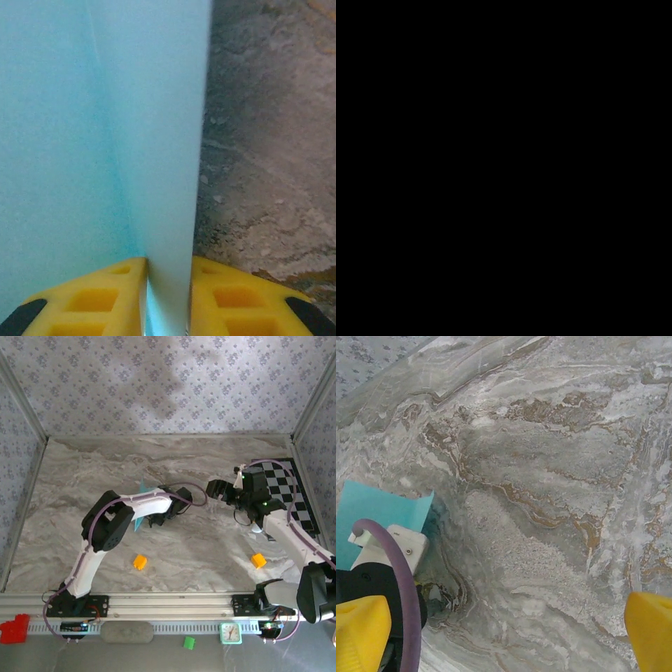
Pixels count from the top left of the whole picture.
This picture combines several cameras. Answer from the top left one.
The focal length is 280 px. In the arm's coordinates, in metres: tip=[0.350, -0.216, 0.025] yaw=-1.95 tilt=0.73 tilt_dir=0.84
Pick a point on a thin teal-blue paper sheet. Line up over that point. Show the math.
Thin teal-blue paper sheet: pixel (59, 140)
Going straight down, the gripper lands at: (164, 271)
Error right in the image ≈ -0.039 m
Error up in the image ≈ 0.043 m
Image right, in the arm's axes = (cos(yaw), sin(yaw)) = (cos(-1.95), sin(-1.95)) = (-0.370, -0.929)
Image up, in the arm's axes = (-sin(yaw), cos(yaw)) = (0.929, -0.370)
Move = error right * image right + error up * image up = -0.039 * (-0.370, -0.929) + 0.043 * (0.929, -0.370) = (0.054, 0.020) m
Target = tip + move = (0.350, -0.216) + (0.054, 0.020) = (0.404, -0.196) m
Distance to move = sqrt(0.054^2 + 0.020^2) = 0.058 m
Lined up to begin with (within 0.02 m)? 0.058 >= 0.02, so no
